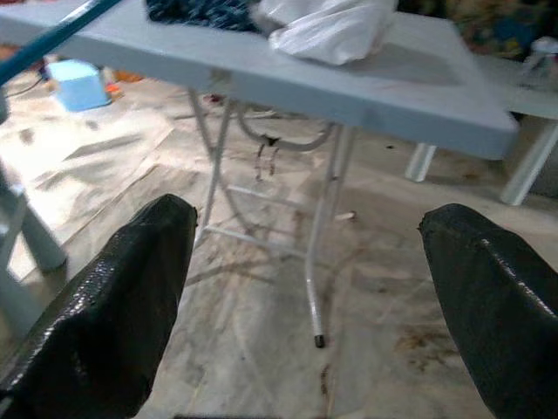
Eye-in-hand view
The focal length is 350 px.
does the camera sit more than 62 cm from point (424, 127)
no
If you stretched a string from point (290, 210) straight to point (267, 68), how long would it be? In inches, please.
34.8
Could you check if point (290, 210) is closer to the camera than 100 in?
yes
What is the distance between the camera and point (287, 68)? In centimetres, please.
45.8
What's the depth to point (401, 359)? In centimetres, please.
91.0
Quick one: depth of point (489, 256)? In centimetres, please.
7.0
